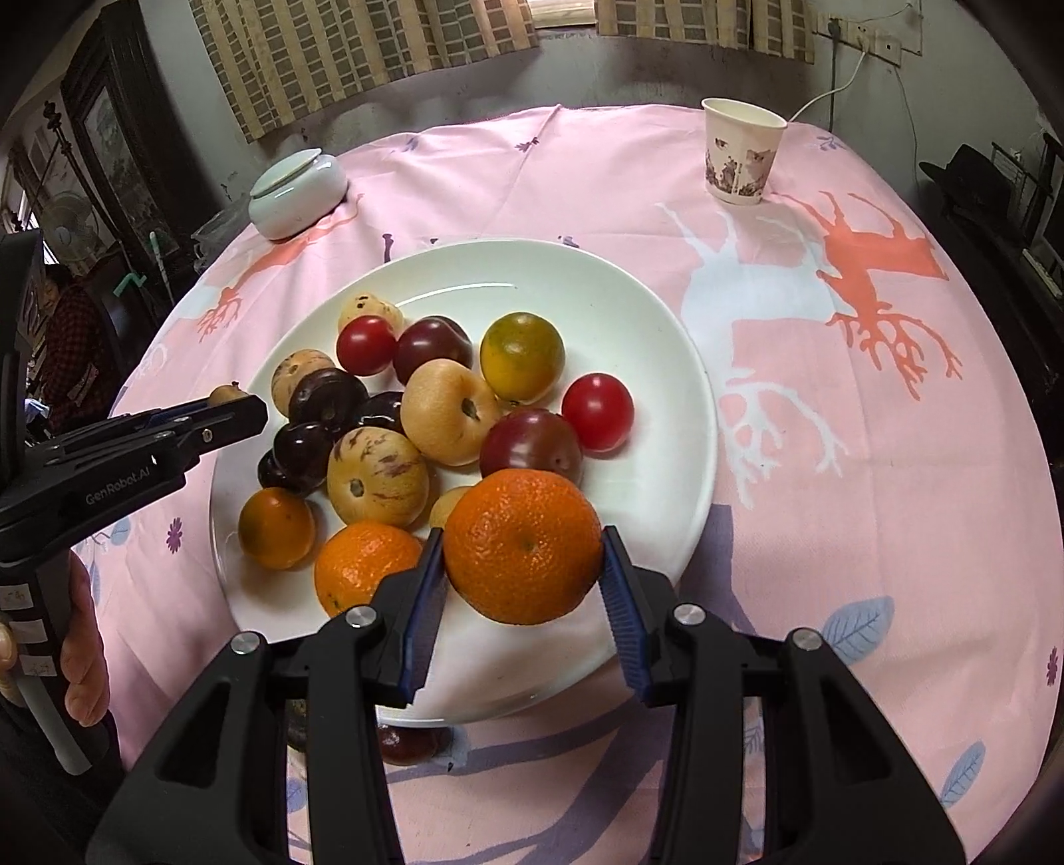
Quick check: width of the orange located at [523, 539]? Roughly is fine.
4 cm
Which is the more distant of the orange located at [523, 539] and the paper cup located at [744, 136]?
the paper cup
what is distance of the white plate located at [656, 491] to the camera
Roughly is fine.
15 cm
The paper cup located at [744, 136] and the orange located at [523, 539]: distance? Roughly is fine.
32 cm
